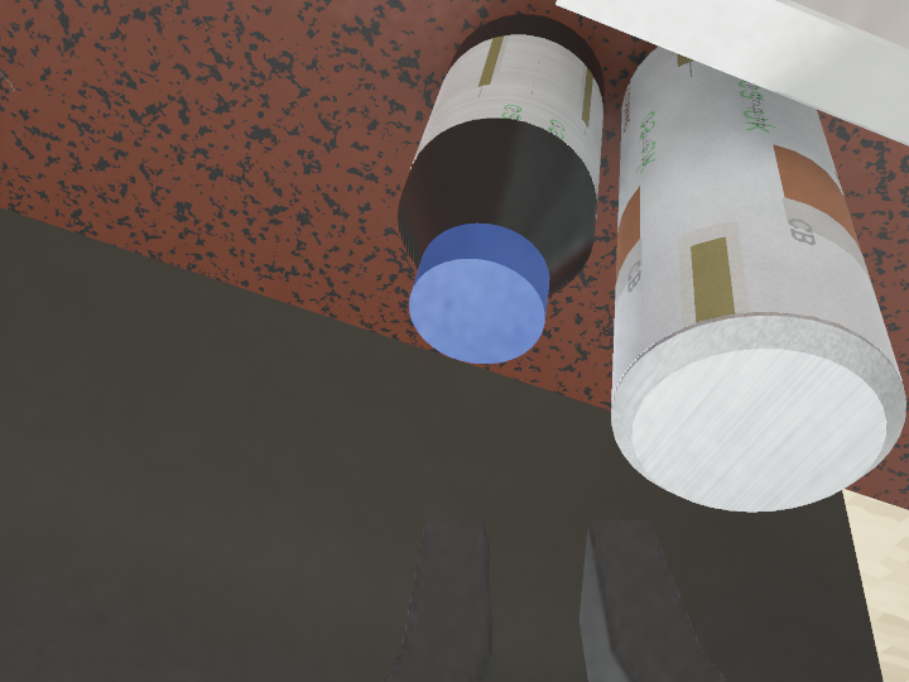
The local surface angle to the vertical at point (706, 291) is 0°.
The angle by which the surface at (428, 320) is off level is 0°.
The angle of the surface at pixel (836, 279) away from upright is 0°.
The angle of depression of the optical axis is 47°.
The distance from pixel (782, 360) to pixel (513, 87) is 10.3cm.
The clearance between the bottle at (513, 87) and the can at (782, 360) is 0.5cm.
